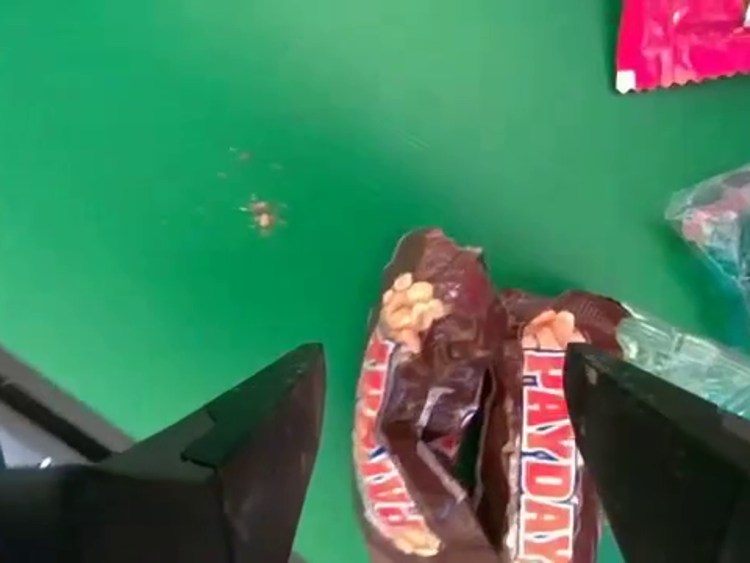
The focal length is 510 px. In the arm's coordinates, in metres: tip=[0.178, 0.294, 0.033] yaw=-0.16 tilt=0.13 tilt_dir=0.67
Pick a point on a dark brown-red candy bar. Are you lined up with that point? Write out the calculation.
Dark brown-red candy bar: at (438, 319)
Where the gripper would land: (447, 354)
Offset right in the image ≈ -0.002 m
Offset up in the image ≈ 0.009 m
Image right, in the arm's axes = (cos(yaw), sin(yaw)) = (cos(-0.16), sin(-0.16)) = (0.987, -0.159)
Image up, in the arm's axes = (-sin(yaw), cos(yaw)) = (0.159, 0.987)
Move = offset right × image right + offset up × image up = -0.002 × (0.987, -0.159) + 0.009 × (0.159, 0.987) = (-0.001, 0.009) m
Goal = tip + move = (0.178, 0.294) + (-0.001, 0.009) = (0.177, 0.303) m
Length of the move = √((-0.001)² + 0.009²) = 0.009 m
Lined up (within 0.02 m)? 0.009 < 0.02, so yes
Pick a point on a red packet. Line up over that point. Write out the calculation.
Red packet: at (691, 39)
Where the gripper would land: (447, 354)
Offset right in the image ≈ 0.067 m
Offset up in the image ≈ 0.073 m
Image right, in the arm's axes = (cos(yaw), sin(yaw)) = (cos(-0.16), sin(-0.16)) = (0.987, -0.159)
Image up, in the arm's axes = (-sin(yaw), cos(yaw)) = (0.159, 0.987)
Move = offset right × image right + offset up × image up = 0.067 × (0.987, -0.159) + 0.073 × (0.159, 0.987) = (0.078, 0.061) m
Goal = tip + move = (0.178, 0.294) + (0.078, 0.061) = (0.256, 0.355) m
Length of the move = √(0.078² + 0.061²) = 0.099 m
Lined up before the move (within 0.02 m)? 0.099 ≥ 0.02, so no
